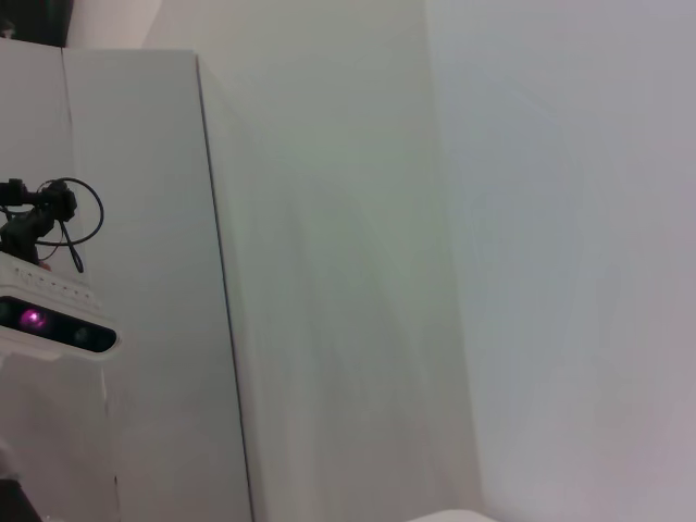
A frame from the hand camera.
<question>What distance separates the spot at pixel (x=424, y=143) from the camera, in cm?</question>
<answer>It's about 99.5 centimetres away.</answer>
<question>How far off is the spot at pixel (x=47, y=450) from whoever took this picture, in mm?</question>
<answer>1609 millimetres, roughly.</answer>
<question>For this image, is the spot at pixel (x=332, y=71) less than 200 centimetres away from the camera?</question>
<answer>yep</answer>
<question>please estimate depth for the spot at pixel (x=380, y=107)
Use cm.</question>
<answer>Looks like 109.1 centimetres.</answer>
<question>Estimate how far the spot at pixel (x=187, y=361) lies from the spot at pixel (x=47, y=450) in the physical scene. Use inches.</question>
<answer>Straight line: 15.1 inches.</answer>
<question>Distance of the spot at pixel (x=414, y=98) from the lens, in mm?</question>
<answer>The spot at pixel (x=414, y=98) sits about 1005 millimetres away.</answer>
